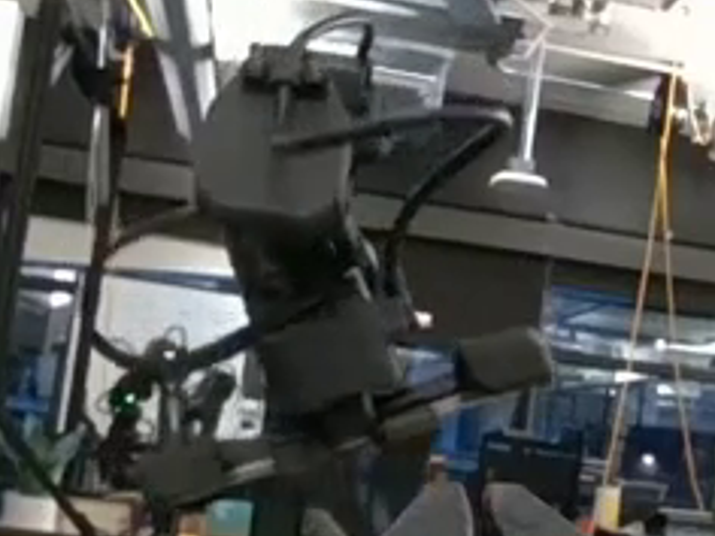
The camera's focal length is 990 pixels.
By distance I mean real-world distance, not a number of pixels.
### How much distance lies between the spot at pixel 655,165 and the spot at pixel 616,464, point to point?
1.62 m

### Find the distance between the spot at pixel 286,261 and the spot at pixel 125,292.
4.46 m

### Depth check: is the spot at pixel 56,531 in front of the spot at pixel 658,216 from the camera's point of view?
yes

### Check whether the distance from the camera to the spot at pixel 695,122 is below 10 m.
yes

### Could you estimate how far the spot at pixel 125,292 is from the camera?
4.74 m

